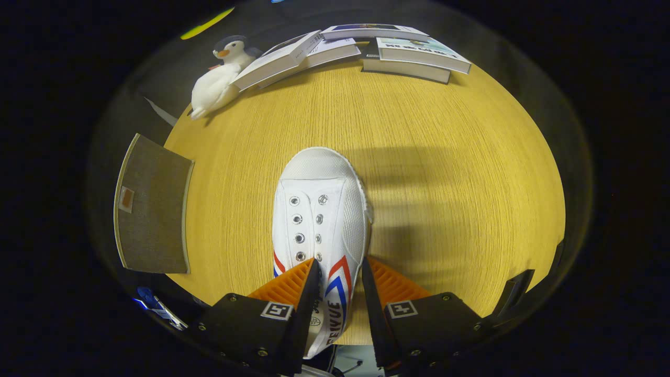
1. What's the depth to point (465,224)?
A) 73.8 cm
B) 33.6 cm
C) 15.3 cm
C
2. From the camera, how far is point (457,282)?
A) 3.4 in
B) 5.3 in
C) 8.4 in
B
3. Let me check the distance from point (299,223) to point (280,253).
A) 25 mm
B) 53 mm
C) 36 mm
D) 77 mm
C
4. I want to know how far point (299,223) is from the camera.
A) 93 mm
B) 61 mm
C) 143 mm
C
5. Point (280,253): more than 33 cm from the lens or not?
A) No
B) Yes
A
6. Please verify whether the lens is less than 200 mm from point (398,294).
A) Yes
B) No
A
